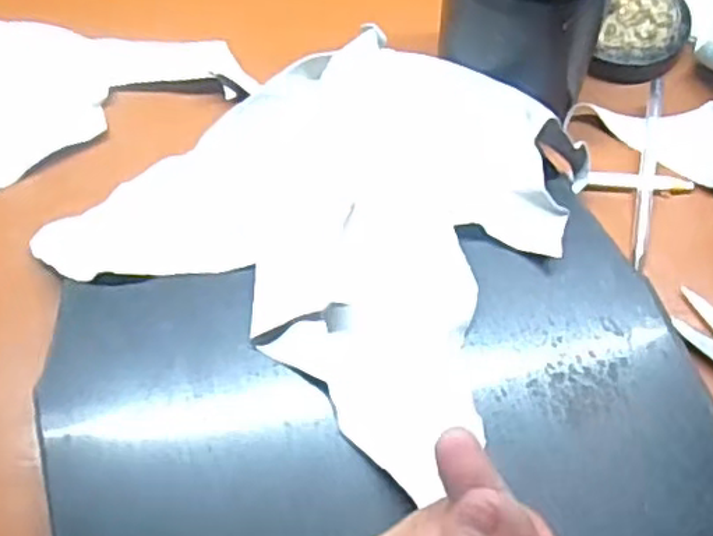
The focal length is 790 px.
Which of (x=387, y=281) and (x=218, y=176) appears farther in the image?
(x=218, y=176)

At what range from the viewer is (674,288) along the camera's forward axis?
1.458ft

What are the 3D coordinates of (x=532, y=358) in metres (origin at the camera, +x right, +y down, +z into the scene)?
(0.091, 0.047, 0.403)

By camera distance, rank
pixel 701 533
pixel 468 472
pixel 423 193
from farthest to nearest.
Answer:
pixel 423 193 > pixel 701 533 > pixel 468 472

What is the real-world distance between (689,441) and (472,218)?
16.1cm

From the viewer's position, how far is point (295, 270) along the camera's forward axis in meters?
0.415

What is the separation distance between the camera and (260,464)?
1.259 feet

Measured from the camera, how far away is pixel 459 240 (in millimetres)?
422

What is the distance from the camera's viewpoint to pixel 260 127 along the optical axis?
470mm

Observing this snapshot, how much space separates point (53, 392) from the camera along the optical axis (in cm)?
40.1

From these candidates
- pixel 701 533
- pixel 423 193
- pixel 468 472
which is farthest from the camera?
pixel 423 193

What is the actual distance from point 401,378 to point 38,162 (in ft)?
0.820

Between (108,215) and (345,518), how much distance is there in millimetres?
216

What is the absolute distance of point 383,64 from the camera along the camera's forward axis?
0.451 m

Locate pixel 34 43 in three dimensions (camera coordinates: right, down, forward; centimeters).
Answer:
(-19.6, -13.8, 51.8)

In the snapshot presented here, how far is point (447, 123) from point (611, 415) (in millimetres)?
180

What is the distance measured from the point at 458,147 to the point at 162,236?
16.7 centimetres

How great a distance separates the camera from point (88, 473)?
1.247ft

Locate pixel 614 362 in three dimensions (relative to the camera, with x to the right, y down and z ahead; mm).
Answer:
(135, 49, 401)

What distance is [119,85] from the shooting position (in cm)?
50.4

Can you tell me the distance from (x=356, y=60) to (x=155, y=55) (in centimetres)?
13.7

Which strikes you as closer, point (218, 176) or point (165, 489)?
point (165, 489)

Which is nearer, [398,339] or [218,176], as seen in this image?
[398,339]
